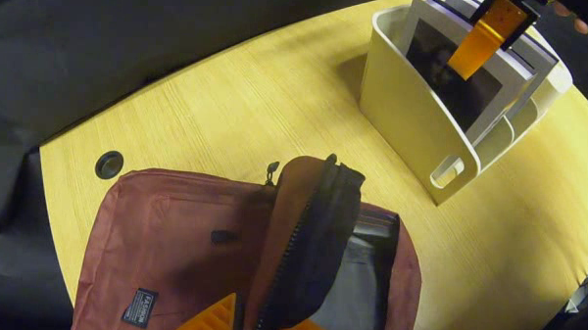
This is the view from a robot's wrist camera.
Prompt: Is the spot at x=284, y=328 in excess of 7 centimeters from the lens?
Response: Yep.

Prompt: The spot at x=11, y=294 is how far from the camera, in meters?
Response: I'd say 0.346 meters.

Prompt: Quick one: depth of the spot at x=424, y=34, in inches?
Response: Maybe 13.1 inches.

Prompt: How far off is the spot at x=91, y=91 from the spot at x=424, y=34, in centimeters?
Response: Around 50.5 centimeters, point to point.

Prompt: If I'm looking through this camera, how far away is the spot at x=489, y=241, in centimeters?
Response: Roughly 40.8 centimeters.

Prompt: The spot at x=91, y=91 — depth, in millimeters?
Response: The depth is 426 millimeters.

